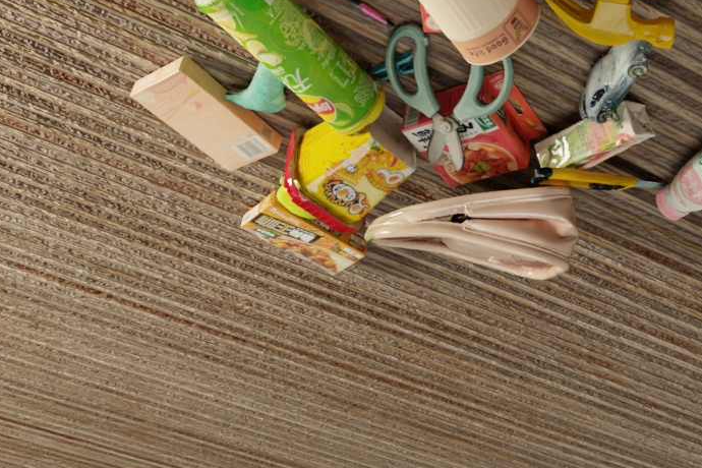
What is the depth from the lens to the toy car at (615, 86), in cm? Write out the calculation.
Edge pixels: (641, 40), (581, 117)
True size parallel to the image plane: about 9.9 cm
Size in the image = sqrt((641 - 581)^2 + (117 - 40)^2) = 98 px
Focal length: about 930 px
Distance = focal length * true size / size in the image = 930 * 9.9 / 98 = 93.9 cm
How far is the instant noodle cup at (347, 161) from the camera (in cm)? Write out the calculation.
Edge pixels: (284, 168), (415, 168)
True size parallel to the image plane: about 14.7 cm
Size in the image = 415 - 284 = 131 px
Distance = focal length * true size / size in the image = 930 * 14.7 / 131 = 104.4 cm
